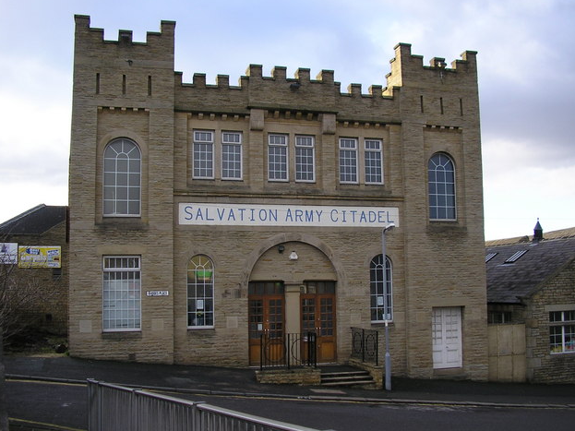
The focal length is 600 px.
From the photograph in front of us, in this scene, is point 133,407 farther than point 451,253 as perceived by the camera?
No

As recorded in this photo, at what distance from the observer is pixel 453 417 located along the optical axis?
1511 centimetres

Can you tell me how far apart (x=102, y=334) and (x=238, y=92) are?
358 inches

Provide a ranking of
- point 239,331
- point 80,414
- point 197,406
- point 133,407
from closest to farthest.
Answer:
point 197,406 → point 133,407 → point 80,414 → point 239,331

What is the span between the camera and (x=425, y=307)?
70.7 feet

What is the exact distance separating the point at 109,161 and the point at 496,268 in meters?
19.3

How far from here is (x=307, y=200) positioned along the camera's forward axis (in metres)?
20.9

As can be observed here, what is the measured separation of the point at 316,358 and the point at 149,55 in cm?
1120

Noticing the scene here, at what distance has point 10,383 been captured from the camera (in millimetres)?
15001

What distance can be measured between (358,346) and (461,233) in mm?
5845

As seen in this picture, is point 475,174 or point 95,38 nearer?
point 95,38

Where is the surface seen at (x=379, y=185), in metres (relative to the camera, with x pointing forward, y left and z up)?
(21.97, -3.37, 1.08)

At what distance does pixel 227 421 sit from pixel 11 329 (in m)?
16.5

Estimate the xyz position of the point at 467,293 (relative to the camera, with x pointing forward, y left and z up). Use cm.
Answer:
(2222, -665, -287)

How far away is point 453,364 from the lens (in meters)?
22.0

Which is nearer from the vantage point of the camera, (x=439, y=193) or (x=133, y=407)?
(x=133, y=407)

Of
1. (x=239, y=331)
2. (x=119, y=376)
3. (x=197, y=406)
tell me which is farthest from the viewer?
(x=239, y=331)

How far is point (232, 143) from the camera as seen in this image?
20.6m

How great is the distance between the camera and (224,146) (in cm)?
2064

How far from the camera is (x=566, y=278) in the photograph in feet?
80.1

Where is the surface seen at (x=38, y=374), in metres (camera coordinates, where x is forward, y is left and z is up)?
(16.00, 6.62, -4.22)

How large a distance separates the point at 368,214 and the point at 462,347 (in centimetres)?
607

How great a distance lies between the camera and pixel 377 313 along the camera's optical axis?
21.5 meters
